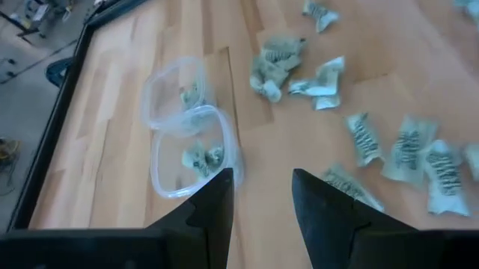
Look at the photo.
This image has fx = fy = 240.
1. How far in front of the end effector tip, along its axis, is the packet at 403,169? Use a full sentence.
The along-axis distance from the fingertips to the packet at 403,169 works out to 7.5 cm.
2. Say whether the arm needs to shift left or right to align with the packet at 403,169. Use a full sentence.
To bring the tool in line with the packet at 403,169, nudge it right.
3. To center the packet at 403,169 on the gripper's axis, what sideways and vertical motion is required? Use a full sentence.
To center the packet at 403,169 on the tool axis, the gripper moves 11.8 cm to the right and 3.4 cm down.
